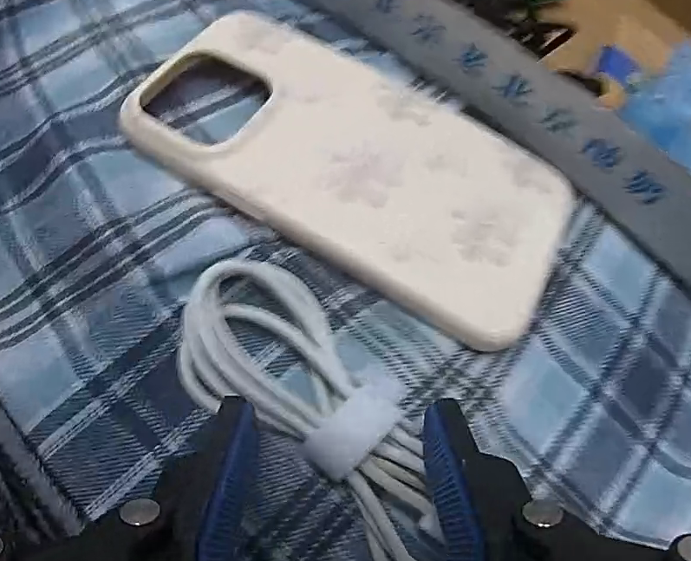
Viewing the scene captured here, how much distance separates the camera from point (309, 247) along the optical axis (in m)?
0.153

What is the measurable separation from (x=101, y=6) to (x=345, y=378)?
189 millimetres

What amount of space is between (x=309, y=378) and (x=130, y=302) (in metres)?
0.054

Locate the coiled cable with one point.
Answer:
[283,381]

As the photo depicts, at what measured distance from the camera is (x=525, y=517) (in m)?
0.075

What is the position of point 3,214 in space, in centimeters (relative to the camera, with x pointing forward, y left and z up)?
(14.5, 11.0, 2.1)

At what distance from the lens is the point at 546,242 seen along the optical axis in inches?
6.21

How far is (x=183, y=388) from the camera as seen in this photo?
13.4cm

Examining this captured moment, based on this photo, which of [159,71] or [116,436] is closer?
[116,436]

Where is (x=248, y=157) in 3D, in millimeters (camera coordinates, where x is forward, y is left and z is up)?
(156, 29, 37)

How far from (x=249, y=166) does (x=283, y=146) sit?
0.013 metres

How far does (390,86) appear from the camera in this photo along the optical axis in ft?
0.580

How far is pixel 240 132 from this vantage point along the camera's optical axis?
15.9 cm

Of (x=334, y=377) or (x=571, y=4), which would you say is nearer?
(x=334, y=377)

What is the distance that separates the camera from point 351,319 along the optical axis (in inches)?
5.90

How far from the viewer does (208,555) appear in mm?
70

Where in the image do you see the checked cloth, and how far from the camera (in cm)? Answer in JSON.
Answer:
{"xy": [32, 43], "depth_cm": 17.9}

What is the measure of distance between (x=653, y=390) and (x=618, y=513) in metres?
0.044
